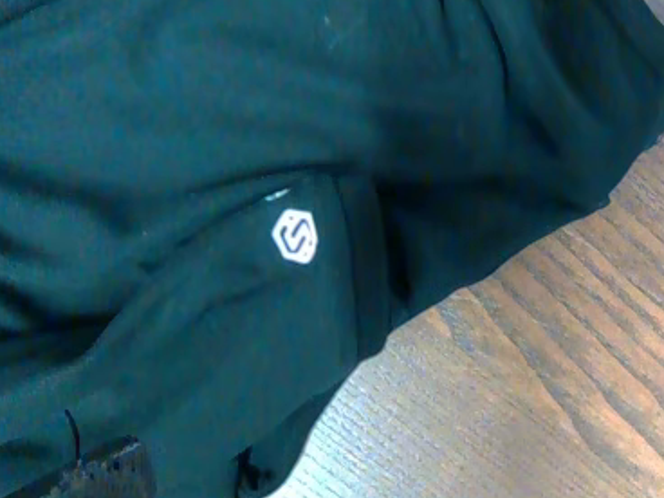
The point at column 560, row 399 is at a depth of 24.2 cm.
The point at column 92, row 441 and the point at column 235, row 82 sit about 14.8 cm from each other.
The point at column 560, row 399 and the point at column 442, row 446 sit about 5.5 cm from each other.
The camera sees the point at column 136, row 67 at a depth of 24.9 cm.
